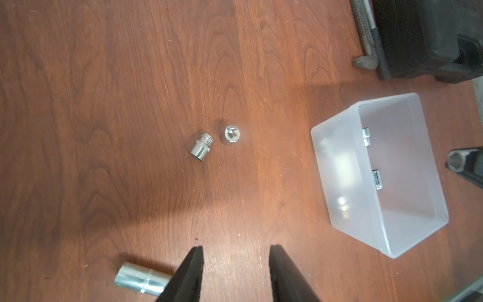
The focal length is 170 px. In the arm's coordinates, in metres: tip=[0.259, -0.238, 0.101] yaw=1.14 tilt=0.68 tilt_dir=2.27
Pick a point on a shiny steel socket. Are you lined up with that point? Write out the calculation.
Shiny steel socket: pixel (200, 150)
Going straight down, the gripper lands at: (210, 217)
Gap right in the image ≈ -0.014 m
Gap up in the image ≈ 0.064 m
Image right, in the arm's axes = (cos(yaw), sin(yaw)) = (cos(1.14), sin(1.14)) = (0.418, 0.909)
Image up, in the arm's axes = (-sin(yaw), cos(yaw)) = (-0.909, 0.418)
Move = gap right · image right + gap up · image up = -0.014 · (0.418, 0.909) + 0.064 · (-0.909, 0.418) = (-0.064, 0.014) m
Goal = tip + move = (0.259, -0.238) + (-0.064, 0.014) = (0.195, -0.224) m
Distance to move = √((-0.064)² + 0.014²) = 0.066 m
Lined up (within 0.02 m)? 0.066 ≥ 0.02, so no
